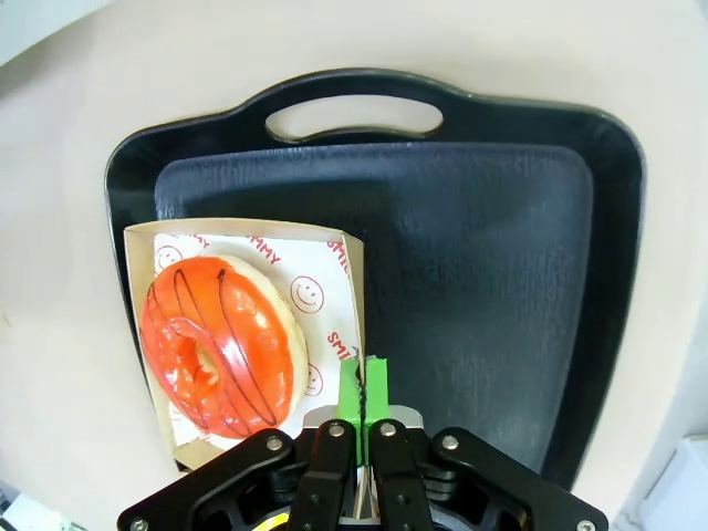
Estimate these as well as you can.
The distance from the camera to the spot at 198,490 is 7.7 cm.
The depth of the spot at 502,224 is 19.5 cm.
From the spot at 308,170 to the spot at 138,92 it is 12.0 cm.
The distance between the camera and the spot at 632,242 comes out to 16.5 cm.
